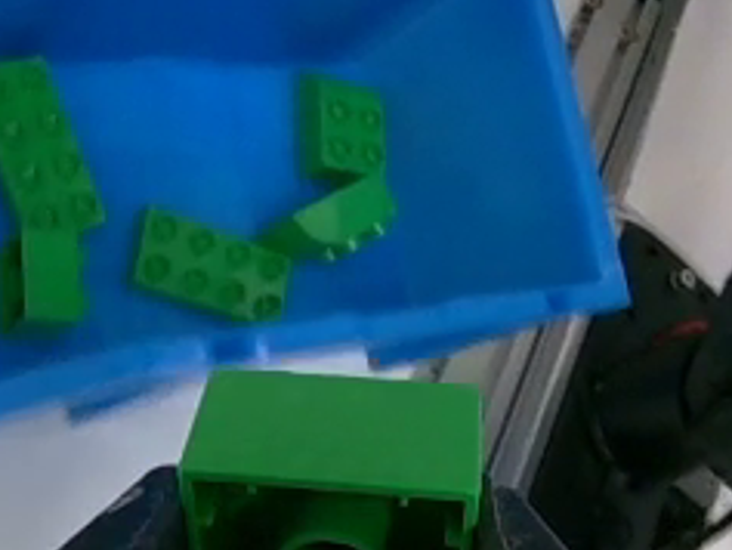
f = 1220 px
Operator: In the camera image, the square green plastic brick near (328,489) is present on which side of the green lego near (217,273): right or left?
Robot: Right
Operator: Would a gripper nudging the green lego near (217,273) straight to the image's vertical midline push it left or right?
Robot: Right
